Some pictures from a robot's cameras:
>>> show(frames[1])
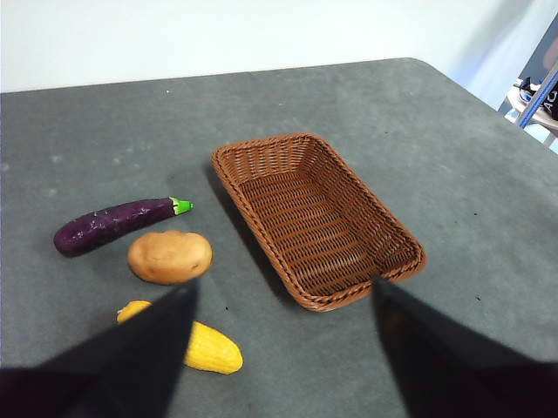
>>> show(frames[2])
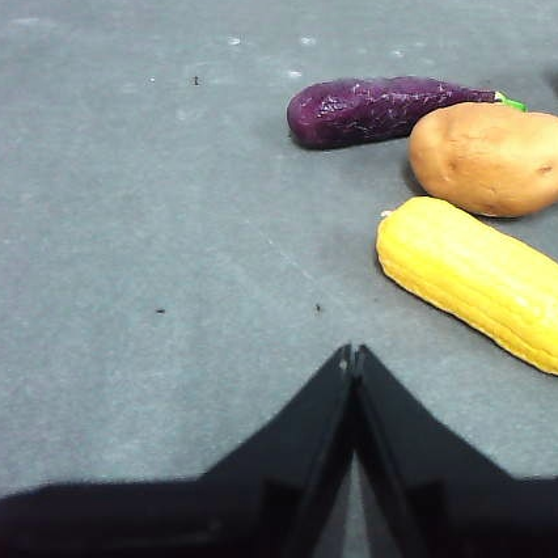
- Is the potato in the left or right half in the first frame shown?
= left
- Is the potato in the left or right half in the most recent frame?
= right
